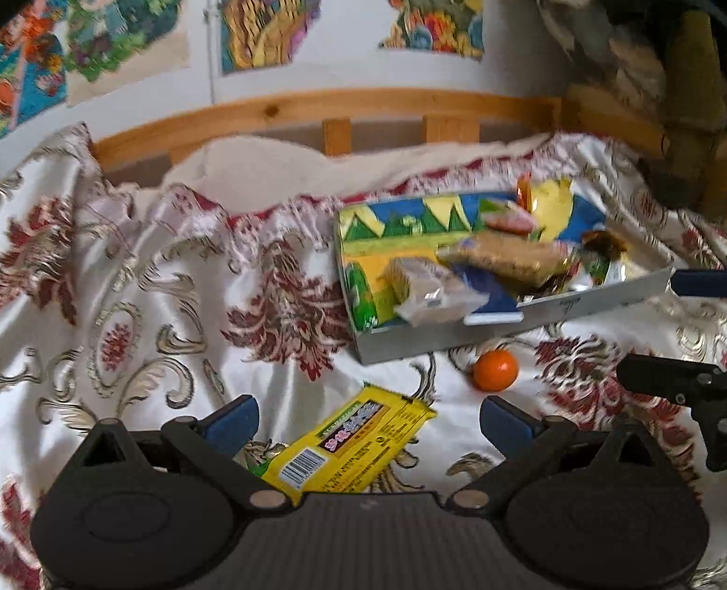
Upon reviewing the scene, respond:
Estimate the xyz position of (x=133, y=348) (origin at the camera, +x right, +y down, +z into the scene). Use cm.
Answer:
(-17.2, 3.8, 21.5)

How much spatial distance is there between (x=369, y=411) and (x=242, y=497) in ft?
0.532

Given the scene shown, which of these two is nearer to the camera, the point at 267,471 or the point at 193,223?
the point at 267,471

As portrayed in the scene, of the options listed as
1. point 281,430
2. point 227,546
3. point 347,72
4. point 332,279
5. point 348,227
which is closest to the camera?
point 227,546

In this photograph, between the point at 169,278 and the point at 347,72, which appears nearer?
the point at 169,278

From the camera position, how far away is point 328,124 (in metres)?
0.537

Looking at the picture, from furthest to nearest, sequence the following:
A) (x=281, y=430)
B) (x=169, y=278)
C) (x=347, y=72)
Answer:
(x=347, y=72), (x=169, y=278), (x=281, y=430)

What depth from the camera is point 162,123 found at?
44.8cm

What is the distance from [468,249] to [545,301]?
0.305 feet

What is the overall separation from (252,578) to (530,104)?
2.698 ft

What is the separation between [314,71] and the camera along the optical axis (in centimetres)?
53.4

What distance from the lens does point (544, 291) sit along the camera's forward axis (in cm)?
28.9

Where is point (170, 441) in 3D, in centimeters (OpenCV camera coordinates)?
(-5.1, 3.8, 7.5)

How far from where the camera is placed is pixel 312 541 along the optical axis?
46 mm

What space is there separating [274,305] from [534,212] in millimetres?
386

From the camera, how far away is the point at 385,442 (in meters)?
0.188

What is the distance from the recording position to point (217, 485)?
0.061 m

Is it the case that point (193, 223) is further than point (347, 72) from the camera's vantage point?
No

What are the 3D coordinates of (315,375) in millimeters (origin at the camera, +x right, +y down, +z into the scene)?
(-35, 58, 243)

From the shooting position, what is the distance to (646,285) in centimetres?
26.9

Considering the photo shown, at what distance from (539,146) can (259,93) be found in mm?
528

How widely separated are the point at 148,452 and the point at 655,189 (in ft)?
1.923

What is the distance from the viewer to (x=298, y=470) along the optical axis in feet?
0.558
